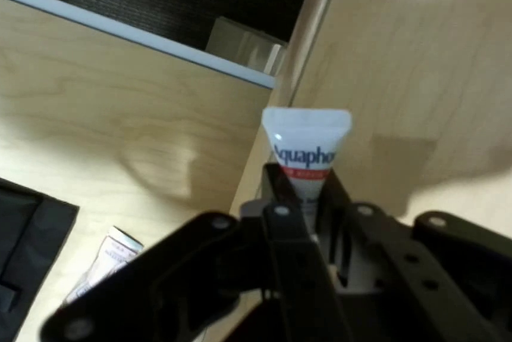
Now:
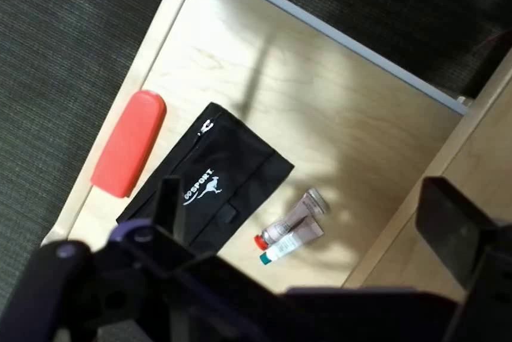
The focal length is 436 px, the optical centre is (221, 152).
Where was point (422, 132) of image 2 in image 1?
[230, 121]
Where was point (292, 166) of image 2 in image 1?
[75, 208]
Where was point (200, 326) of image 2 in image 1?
on the gripper
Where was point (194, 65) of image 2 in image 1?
out of view
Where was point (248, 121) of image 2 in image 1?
out of view
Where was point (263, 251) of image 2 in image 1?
hidden
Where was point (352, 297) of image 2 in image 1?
on the gripper
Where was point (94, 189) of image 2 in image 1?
out of view
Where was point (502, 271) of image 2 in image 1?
on the gripper
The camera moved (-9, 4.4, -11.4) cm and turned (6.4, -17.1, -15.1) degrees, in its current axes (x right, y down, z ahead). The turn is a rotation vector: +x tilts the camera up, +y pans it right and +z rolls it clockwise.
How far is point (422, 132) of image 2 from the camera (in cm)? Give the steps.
Same point in image 1: (230, 121)
Lens distortion: small
Corrected for the turn = (230, 121) rotated by (-6.4, 17.1, 15.1) degrees = (365, 191)
Disparity in y = 191 - 132 = 59 px
Pixels from centre = 191 - 152 = 39 px
Depth = (focal length * move down - pixels from centre * move ahead) / disparity = (436 * 4.4 - 39 * (-11.4)) / 59 = (1918.4 - (-444.6)) / 59 = 2363 / 59 = 40.1 cm
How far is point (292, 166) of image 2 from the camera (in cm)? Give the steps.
Same point in image 1: (75, 208)
Lens distortion: small
Corrected for the turn = (75, 208) rotated by (-6.4, 17.1, 15.1) degrees = (192, 232)
Disparity in x = 192 - 292 = -100 px
Pixels from centre = 192 - 221 = -29 px
Depth = (focal length * move right - pixels from centre * move ahead) / disparity = (436 * (-9) - (-29) * (-11.4)) / (-100) = (-3924 - 330.6) / (-100) = -4254.6 / (-100) = 42.5 cm
